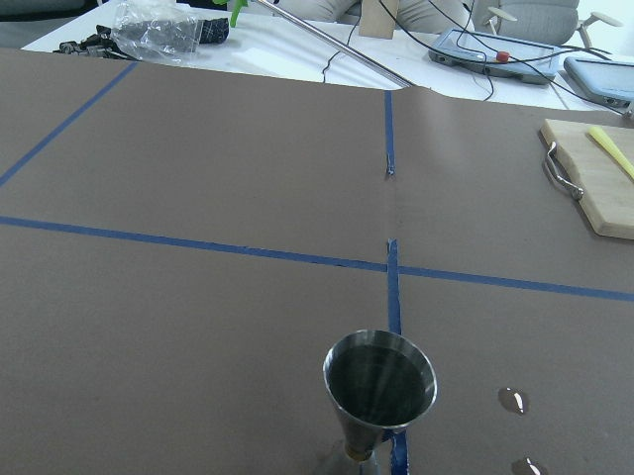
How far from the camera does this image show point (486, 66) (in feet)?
3.504

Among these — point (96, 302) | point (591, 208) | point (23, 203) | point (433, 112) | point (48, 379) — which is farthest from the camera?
point (433, 112)

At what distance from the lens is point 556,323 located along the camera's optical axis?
37.8 cm

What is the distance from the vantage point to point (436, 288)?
399 millimetres

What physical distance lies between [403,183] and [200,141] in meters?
0.250

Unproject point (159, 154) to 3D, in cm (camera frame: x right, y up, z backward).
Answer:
(-18.2, 9.9, -53.3)

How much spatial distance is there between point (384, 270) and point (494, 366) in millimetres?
120

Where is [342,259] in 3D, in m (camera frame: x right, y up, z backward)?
(0.022, -0.018, -0.419)

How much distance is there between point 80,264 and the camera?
0.393 metres

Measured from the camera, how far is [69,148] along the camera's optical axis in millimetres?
529

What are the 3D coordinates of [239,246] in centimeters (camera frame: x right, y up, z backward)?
(-7.2, -0.6, -42.3)

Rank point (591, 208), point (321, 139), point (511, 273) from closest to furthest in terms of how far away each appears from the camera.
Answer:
point (511, 273) → point (591, 208) → point (321, 139)

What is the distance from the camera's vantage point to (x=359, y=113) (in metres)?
0.648

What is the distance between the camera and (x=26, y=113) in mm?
586

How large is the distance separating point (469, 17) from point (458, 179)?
1.071 m

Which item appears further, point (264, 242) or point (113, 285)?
point (264, 242)

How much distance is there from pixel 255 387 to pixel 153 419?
0.067 meters

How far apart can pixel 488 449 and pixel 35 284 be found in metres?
0.360

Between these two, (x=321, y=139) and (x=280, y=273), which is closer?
(x=280, y=273)

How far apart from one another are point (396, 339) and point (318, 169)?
1.141ft

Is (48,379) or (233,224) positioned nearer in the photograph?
(48,379)

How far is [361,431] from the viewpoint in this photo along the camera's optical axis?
0.636 ft

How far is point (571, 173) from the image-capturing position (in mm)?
545
